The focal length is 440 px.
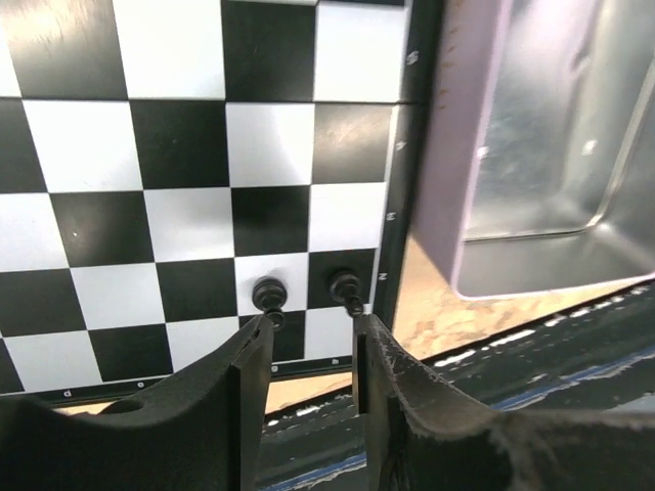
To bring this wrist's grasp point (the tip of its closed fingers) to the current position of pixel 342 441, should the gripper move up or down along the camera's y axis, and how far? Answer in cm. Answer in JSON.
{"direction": "down", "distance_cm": 10.2}

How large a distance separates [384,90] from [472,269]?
0.090 m

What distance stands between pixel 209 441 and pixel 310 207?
0.120m

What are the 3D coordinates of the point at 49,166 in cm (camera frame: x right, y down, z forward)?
(-9.6, -2.7, 15.3)

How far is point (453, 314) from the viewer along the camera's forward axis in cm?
25.4

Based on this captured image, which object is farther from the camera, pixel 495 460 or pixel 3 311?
pixel 3 311

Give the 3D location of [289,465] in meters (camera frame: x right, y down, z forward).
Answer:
(-0.025, 0.144, 0.286)

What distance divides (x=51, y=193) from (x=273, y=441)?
191mm

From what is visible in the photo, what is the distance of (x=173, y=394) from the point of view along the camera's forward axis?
79 mm

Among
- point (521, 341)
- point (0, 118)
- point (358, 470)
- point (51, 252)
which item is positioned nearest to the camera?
point (0, 118)

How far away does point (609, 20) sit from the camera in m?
0.183

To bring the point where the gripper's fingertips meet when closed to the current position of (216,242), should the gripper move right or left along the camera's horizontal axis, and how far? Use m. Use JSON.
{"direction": "left", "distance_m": 0.042}

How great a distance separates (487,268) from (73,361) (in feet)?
0.628

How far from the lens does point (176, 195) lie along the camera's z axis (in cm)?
16.8

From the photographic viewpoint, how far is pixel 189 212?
0.172 metres

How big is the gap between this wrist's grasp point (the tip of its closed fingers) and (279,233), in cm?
5.1

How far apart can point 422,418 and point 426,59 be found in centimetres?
13.9

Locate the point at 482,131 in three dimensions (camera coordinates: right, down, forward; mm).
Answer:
(52, -38, 145)

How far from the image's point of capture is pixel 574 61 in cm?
18.8

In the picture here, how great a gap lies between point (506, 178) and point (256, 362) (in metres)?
0.157

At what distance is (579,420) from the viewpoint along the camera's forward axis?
0.106 ft

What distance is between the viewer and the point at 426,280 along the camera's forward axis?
0.236 m

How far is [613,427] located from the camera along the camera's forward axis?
0.032 meters

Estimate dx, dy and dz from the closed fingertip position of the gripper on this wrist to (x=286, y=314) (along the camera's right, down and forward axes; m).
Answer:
(-0.016, 0.006, 0.059)

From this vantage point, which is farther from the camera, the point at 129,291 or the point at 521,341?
the point at 521,341

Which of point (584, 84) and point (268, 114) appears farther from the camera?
point (584, 84)

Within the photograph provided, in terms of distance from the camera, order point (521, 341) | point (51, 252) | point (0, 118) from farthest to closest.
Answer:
point (521, 341) > point (51, 252) > point (0, 118)
